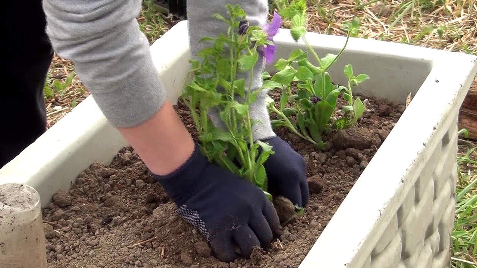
### Do you know how wide the navy blue gardening glove at [221, 207] is in meters? A rough figure will do. Return JSON.
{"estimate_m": 0.1}

### Can you estimate how long the seedling at [230, 96] is in meters? A rough figure will do. Return JSON.
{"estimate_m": 0.2}

